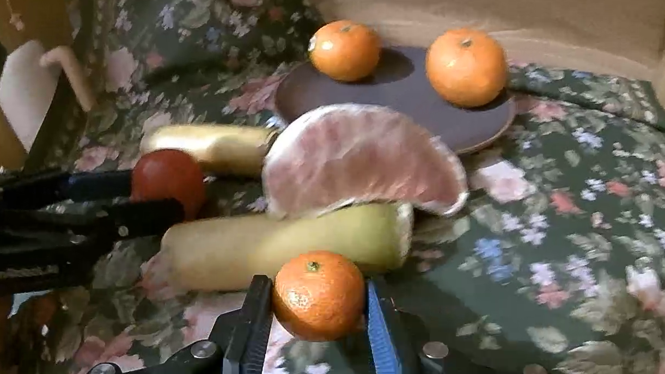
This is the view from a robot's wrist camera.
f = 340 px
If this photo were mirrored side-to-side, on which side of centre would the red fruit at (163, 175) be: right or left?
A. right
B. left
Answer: A
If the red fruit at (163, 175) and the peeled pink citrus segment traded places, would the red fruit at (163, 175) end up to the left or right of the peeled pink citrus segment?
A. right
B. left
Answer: A
